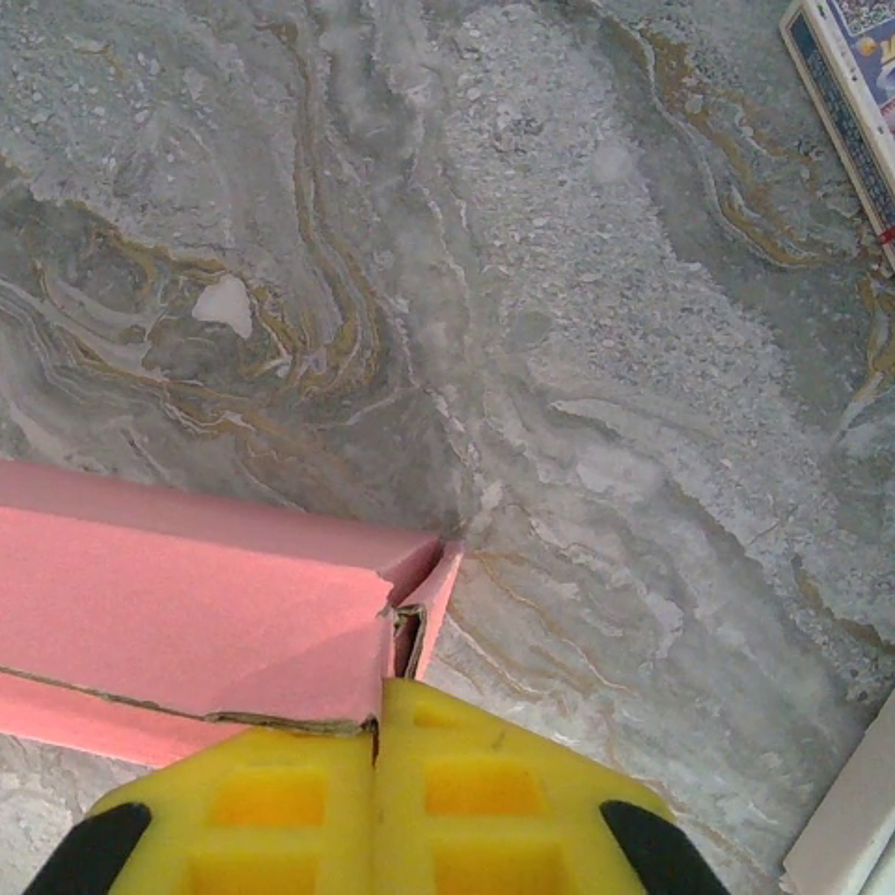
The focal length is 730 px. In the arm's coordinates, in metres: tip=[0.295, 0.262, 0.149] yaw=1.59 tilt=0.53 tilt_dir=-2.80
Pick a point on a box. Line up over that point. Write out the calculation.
Box: pixel (879, 60)
Spot straight below the gripper: (451, 588)
Offset right in the picture ≈ 0.117 m
Offset up in the picture ≈ 0.140 m
Picture right, in the arm's axes = (cos(yaw), sin(yaw)) = (cos(1.59), sin(1.59)) = (-0.019, 1.000)
Picture up, in the arm's axes = (-sin(yaw), cos(yaw)) = (-1.000, -0.019)
Move = offset right × picture right + offset up × picture up = 0.117 × (-0.019, 1.000) + 0.140 × (-1.000, -0.019) = (-0.142, 0.114) m
New position = tip + move = (0.295, 0.262) + (-0.142, 0.114) = (0.153, 0.376) m
Distance to move = √((-0.142)² + 0.114²) = 0.182 m
Already lined up (within 0.02 m)? 0.182 ≥ 0.02, so no
